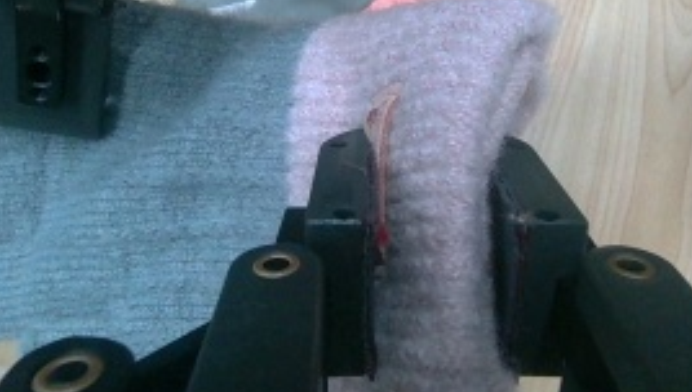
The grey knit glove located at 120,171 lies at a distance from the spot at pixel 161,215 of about 0.020 m.
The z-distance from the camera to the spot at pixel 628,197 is 0.242 m.
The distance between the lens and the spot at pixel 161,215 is 0.137 m.
